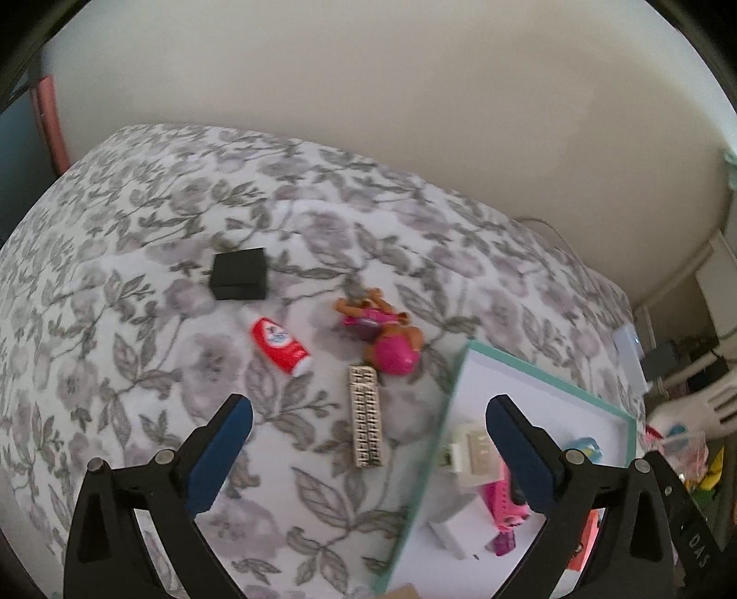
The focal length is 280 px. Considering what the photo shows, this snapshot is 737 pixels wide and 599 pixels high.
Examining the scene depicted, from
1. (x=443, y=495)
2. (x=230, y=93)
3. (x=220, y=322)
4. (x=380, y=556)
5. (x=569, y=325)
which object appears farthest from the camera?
(x=230, y=93)

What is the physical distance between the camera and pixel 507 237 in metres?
0.370

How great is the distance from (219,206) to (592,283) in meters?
0.580

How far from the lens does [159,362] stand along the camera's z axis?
0.200 metres

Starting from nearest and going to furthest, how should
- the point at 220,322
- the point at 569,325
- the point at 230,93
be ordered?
the point at 220,322
the point at 569,325
the point at 230,93

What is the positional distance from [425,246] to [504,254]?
121mm

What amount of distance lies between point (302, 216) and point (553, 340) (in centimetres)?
33.3

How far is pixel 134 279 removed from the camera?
22.7 cm

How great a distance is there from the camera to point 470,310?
0.947 feet

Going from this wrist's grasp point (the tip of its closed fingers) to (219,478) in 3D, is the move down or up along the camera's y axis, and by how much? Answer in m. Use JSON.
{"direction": "down", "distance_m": 0.019}

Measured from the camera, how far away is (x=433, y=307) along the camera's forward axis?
0.283 metres

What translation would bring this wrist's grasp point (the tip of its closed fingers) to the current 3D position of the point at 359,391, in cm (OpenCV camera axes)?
(-0.6, 2.3, 8.2)

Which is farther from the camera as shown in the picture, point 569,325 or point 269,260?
point 569,325

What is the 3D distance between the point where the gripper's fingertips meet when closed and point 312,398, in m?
0.102

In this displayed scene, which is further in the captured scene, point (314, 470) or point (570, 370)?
point (570, 370)

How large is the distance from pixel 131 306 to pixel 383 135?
425mm

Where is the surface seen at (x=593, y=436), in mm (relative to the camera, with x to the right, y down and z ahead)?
(271, 143, 236)

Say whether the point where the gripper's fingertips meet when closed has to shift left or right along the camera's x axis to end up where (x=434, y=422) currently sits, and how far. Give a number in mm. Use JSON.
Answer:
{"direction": "right", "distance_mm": 57}

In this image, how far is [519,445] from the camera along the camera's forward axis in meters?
0.079

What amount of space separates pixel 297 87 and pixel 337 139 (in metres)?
0.122

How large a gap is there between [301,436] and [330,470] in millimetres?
34

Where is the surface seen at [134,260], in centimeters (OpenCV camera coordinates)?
(-25.9, -6.3, 23.1)

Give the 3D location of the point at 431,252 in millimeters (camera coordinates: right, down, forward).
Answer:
(75, -75, 319)

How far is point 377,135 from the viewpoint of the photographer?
39.1 centimetres

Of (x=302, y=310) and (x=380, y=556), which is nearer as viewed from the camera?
(x=380, y=556)

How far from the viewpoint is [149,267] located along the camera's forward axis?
0.239m

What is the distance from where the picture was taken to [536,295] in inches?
12.76
